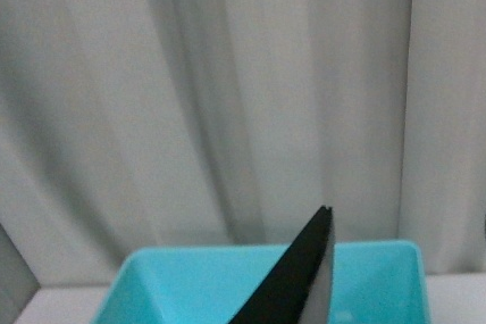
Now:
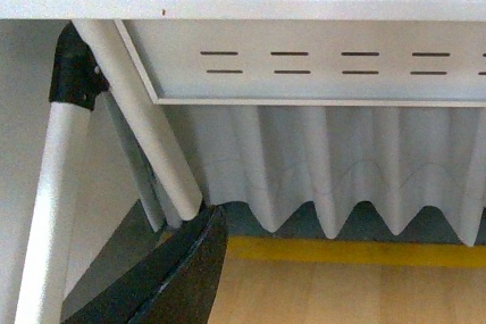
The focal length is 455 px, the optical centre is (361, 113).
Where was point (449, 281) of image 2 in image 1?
out of view
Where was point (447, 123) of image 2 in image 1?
out of view
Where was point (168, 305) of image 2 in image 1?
on the gripper
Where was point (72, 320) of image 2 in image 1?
on the gripper
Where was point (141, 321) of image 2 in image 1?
on the gripper
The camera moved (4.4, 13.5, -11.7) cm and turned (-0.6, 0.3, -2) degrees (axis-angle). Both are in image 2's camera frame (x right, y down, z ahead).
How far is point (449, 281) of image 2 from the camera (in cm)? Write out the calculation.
In image 1: out of view, so can't triangulate
Estimated depth ≈ 75.3 cm
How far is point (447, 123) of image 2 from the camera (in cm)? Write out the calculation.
In image 1: out of view, so can't triangulate
Estimated depth ≈ 74.3 cm
